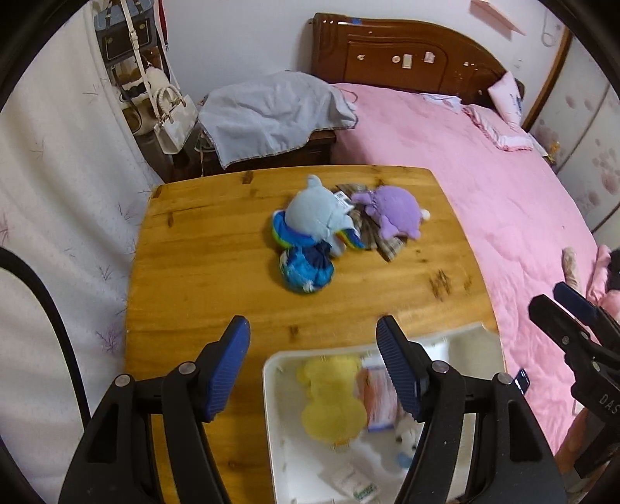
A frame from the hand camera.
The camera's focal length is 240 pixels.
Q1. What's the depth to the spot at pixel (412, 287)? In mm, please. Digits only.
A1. 345

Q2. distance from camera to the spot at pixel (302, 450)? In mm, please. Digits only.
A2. 227

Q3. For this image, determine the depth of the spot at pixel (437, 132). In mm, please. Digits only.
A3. 757

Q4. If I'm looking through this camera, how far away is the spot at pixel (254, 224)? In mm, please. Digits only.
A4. 380

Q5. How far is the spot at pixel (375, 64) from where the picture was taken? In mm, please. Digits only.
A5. 774

